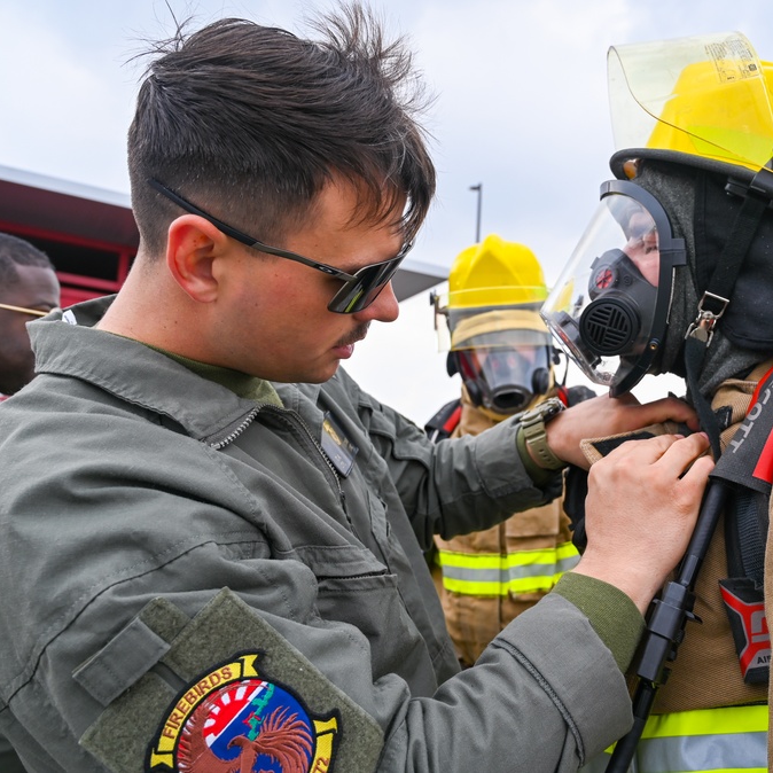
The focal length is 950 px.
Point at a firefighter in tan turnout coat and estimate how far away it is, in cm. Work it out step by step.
Pixel: (489, 399)
Endpoints: (471, 664), (492, 234)
Size in the image = √((492 - 471)² + (664 - 234)²) = 431 px
Real size ≈ 80.6 cm
Depth = focal length × real size / size in the image = 950 × 80.6 / 431 = 177.7 cm
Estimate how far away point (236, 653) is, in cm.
59.3
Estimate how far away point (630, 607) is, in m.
0.702
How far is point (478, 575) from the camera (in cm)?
157.7
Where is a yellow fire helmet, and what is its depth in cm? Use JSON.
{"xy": [748, 129], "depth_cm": 78.7}
